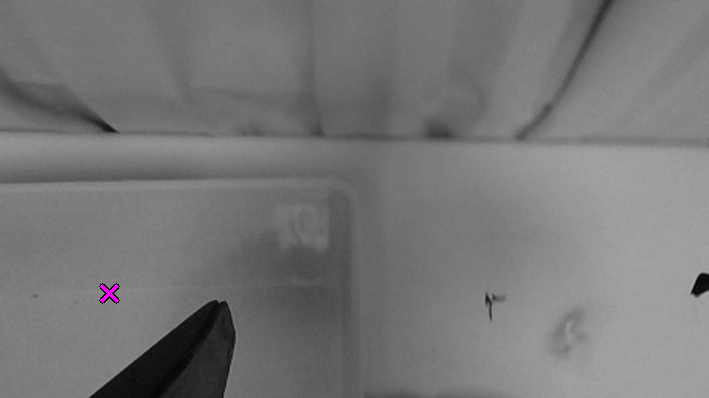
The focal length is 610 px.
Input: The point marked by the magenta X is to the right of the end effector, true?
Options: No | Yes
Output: No
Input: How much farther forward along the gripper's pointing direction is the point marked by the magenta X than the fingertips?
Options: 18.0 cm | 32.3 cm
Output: 18.0 cm
